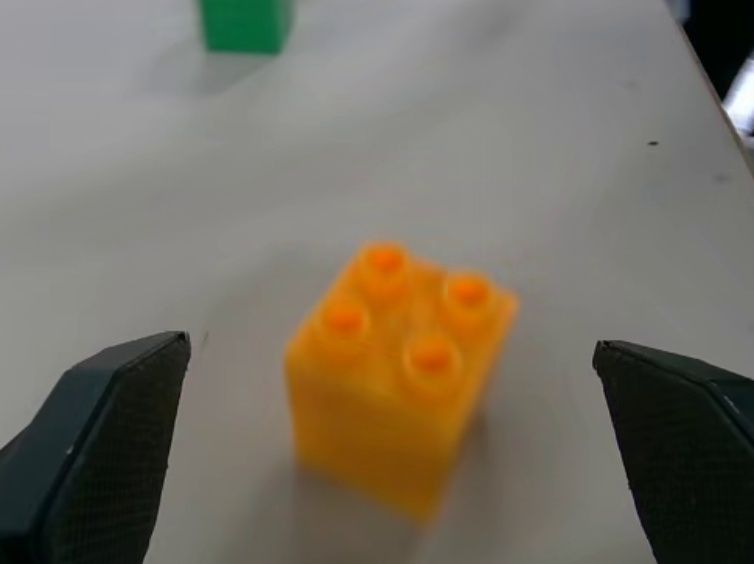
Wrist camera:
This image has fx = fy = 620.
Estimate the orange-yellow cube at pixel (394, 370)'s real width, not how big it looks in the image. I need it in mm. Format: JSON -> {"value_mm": 35}
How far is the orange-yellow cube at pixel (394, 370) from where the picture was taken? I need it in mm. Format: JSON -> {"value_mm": 110}
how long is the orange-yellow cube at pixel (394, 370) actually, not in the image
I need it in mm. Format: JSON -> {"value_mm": 50}
